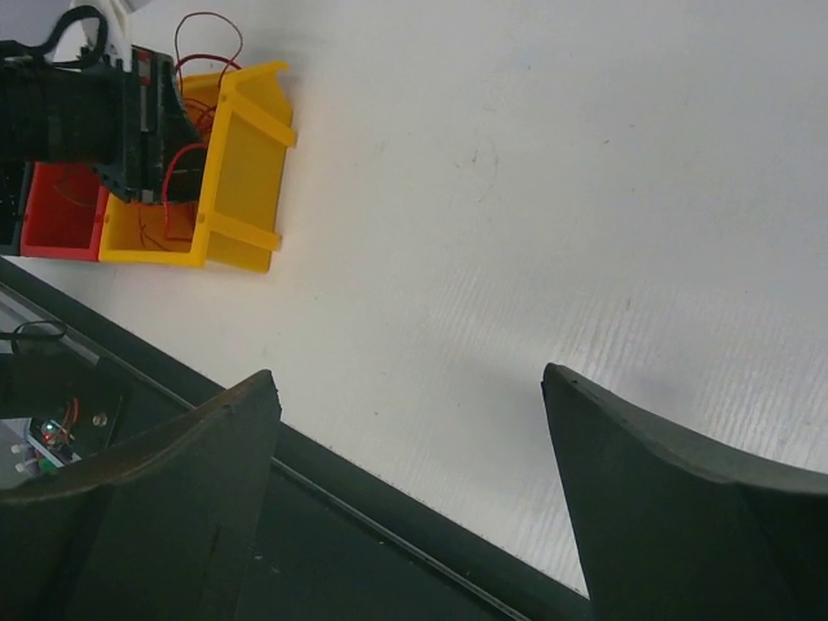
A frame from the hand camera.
Question: Lateral offset, tool tip to the yellow bin at column 251, row 136? In cm, please. No need to be exact. Format: JSON Use signs: + is left.
Answer: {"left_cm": 12}

Question: how far forward must the claw go to be level with the yellow bin at column 251, row 136
In cm, please. No need to be exact. Format: JSON
Answer: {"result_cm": 27}

